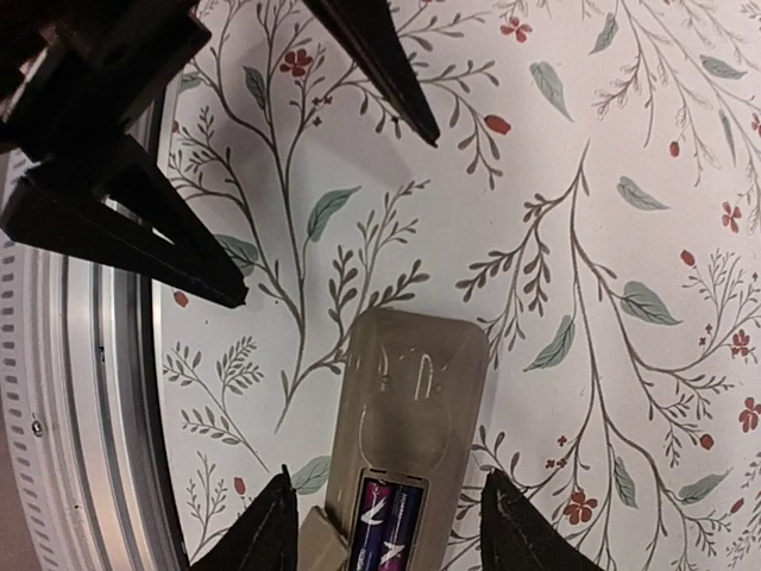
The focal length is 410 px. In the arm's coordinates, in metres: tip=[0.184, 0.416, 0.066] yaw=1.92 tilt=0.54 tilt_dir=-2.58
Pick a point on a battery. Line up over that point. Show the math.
Battery: pixel (402, 520)
Going straight down, the gripper lands at: (400, 447)
Gap right in the image ≈ 0.000 m
Gap up in the image ≈ -0.030 m
Image right, in the arm's axes = (cos(yaw), sin(yaw)) = (cos(1.92), sin(1.92)) = (-0.342, 0.940)
Image up, in the arm's axes = (-sin(yaw), cos(yaw)) = (-0.940, -0.342)
Move = gap right · image right + gap up · image up = 0.000 · (-0.342, 0.940) + (-0.030) · (-0.940, -0.342) = (0.028, 0.010) m
Target = tip + move = (0.184, 0.416) + (0.028, 0.010) = (0.212, 0.426) m
Distance to move = √(0.028² + 0.010²) = 0.030 m
Lined up before moving (within 0.02 m)? 0.030 ≥ 0.02, so no
